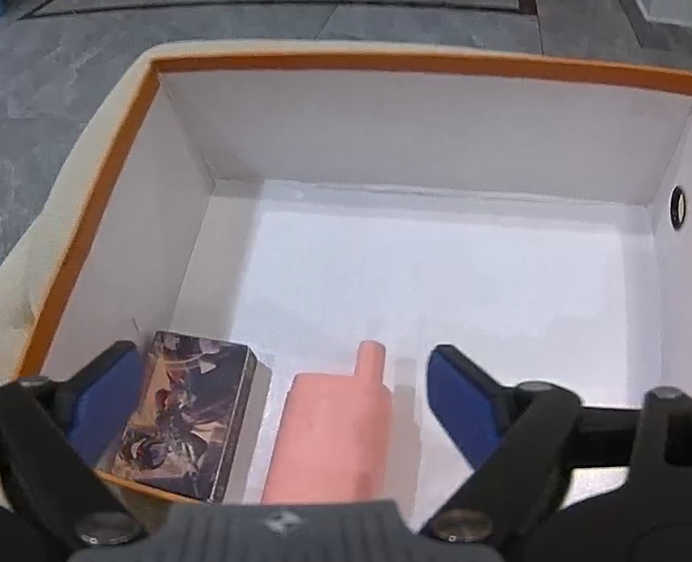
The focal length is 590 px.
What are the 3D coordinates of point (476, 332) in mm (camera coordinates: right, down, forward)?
(68, 27, 309)

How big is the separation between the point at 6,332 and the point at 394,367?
0.953 feet

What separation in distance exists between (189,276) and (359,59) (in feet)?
0.535

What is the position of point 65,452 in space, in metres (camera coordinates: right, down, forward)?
(-0.036, 0.023, 0.070)

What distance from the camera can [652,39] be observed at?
150.7 cm

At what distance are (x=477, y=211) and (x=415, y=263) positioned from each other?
48mm

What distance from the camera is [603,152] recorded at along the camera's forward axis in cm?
28.7

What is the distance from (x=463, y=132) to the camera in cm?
29.5

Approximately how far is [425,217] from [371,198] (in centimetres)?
3.4

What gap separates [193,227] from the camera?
35.0 centimetres

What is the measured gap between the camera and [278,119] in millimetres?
309

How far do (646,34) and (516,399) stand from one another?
71.39 inches

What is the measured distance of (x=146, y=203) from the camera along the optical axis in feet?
0.970

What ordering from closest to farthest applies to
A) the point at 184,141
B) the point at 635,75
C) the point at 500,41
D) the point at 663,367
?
the point at 635,75 → the point at 663,367 → the point at 184,141 → the point at 500,41

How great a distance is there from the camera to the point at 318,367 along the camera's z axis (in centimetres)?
30.9

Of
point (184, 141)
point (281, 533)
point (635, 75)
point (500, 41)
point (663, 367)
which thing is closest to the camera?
point (281, 533)

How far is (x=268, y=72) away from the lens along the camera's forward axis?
278 mm

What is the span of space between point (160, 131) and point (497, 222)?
193mm

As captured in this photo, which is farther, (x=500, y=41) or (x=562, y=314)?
(x=500, y=41)

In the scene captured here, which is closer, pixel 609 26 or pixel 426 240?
pixel 426 240

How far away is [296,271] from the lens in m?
0.339

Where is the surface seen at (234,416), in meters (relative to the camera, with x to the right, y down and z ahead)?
(-0.052, 0.065, 0.280)

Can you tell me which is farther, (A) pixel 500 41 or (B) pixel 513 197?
(A) pixel 500 41
